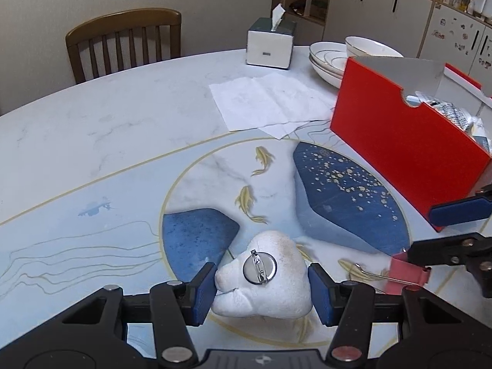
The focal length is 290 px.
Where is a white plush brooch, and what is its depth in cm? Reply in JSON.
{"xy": [265, 277], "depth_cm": 14.3}
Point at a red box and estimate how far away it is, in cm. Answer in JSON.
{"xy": [412, 152], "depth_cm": 27.8}
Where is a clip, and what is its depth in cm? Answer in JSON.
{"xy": [408, 273], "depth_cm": 18.2}
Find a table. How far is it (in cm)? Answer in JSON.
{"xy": [72, 159], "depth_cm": 30.1}
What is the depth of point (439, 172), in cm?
25.3
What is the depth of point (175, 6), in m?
0.938
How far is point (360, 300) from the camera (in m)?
0.090
